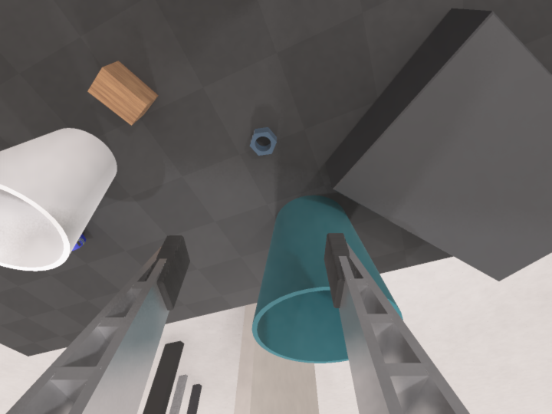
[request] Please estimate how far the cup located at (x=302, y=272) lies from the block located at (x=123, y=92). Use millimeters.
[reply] 142 millimetres.
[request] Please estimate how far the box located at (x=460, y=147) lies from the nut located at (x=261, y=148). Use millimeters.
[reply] 120 millimetres.
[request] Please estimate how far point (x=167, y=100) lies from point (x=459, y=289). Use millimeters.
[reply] 1972 millimetres.
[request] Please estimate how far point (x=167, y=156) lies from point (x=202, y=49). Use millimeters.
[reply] 77 millimetres.
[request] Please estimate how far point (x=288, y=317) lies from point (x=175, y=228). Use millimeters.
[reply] 124 millimetres.
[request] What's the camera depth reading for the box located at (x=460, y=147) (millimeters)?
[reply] 153 millimetres.
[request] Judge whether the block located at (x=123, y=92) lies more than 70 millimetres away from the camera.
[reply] Yes.
